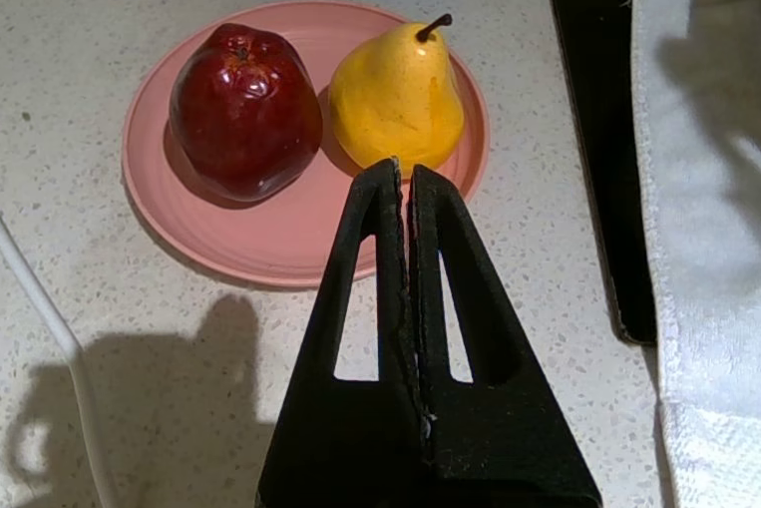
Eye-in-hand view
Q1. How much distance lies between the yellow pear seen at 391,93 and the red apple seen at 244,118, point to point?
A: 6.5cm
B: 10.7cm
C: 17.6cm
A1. A

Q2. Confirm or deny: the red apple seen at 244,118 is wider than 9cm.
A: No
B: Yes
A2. A

